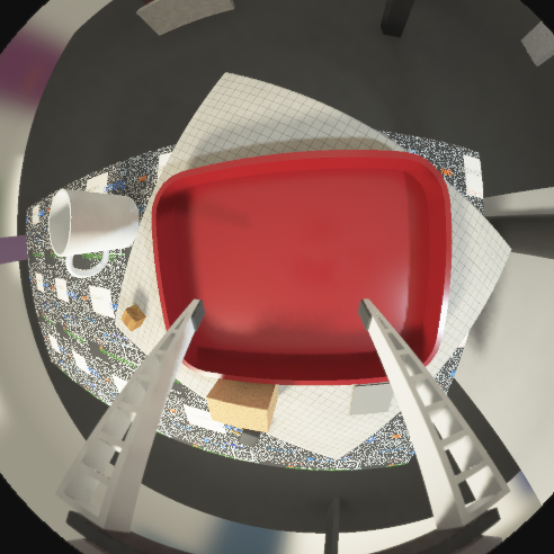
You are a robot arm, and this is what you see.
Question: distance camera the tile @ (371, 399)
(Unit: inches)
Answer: 9.7 in, roughly.

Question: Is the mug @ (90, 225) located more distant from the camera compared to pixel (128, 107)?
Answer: No.

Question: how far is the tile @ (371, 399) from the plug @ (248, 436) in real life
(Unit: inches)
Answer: roughly 7.3 in

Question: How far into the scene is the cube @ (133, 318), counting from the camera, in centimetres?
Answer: That's 26.4 cm.

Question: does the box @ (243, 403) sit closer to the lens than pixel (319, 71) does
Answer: Yes.

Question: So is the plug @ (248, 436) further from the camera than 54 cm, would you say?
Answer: No.

